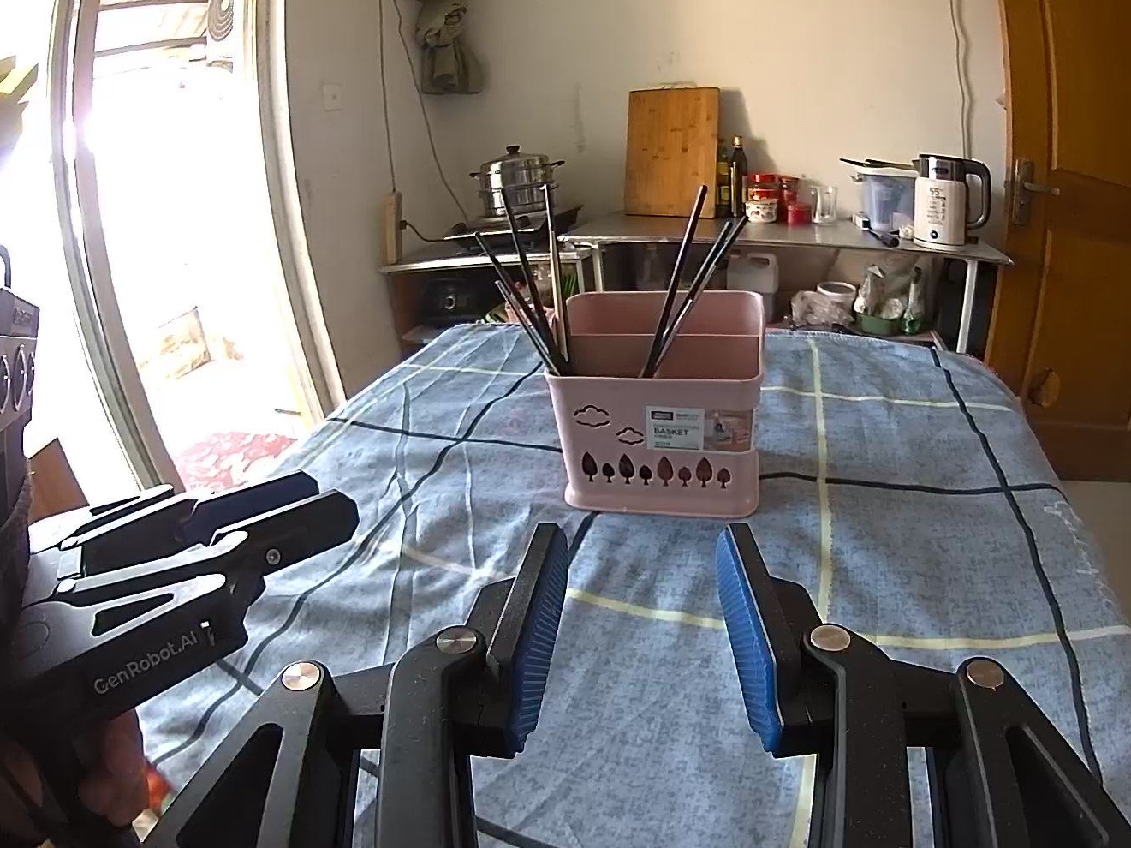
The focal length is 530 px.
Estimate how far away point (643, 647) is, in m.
0.28
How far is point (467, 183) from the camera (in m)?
1.82
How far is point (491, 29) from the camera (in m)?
1.54
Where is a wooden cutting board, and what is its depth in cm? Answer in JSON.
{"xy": [672, 123], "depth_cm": 153.4}
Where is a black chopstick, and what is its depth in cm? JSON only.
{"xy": [652, 355], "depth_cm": 34.6}
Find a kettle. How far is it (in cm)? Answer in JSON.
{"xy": [943, 220], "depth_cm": 108.3}
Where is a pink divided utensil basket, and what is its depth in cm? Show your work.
Position in the image: (667, 444)
Endpoints: (553, 404), (758, 404)
Size in pixels = 758 - 553 = 205 px
Physical size ≈ 14.0 cm
Depth = focal length * physical size / size in pixels = 530 * 14.0 / 205 = 36.2 cm
